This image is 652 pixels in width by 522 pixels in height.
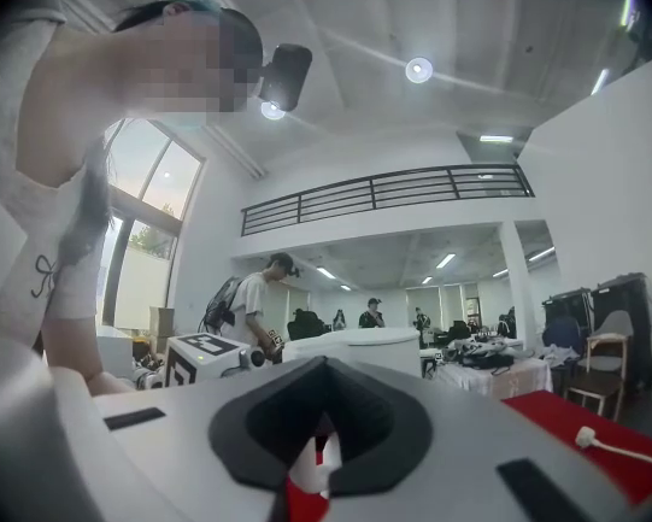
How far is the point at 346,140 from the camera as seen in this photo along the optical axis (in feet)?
11.835

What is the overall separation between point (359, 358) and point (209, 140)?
186.98 inches

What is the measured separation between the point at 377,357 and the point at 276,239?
138.76 inches

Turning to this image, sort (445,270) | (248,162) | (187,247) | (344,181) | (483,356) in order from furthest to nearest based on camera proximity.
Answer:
(445,270) > (248,162) > (344,181) > (187,247) > (483,356)

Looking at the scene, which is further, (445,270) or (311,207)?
(445,270)

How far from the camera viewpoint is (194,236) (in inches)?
113.08

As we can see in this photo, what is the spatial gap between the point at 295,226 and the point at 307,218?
0.878 feet

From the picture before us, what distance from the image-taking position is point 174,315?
91.76 inches

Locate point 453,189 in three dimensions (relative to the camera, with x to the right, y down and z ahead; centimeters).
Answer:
(217.0, -125.1, 263.2)

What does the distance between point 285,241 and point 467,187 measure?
3443 millimetres

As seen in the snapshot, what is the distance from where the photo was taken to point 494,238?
282.0 centimetres

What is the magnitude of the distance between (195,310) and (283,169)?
3461mm

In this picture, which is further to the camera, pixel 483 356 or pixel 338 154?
pixel 338 154

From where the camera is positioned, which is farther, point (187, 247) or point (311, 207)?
point (311, 207)

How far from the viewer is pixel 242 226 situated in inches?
155.43

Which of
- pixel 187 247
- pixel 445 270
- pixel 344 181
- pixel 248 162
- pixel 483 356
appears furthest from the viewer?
pixel 445 270

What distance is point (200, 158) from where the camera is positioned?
121.79 inches

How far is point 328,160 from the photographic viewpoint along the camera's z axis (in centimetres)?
362.0

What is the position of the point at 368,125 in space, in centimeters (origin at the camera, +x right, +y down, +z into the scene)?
(88.9, -296.5, 344.8)

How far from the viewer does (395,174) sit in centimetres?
302.4

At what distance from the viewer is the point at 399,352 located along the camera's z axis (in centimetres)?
18.7

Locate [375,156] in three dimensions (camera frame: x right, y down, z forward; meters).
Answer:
(0.956, -2.086, 3.280)

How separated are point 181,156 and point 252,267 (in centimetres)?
282.3
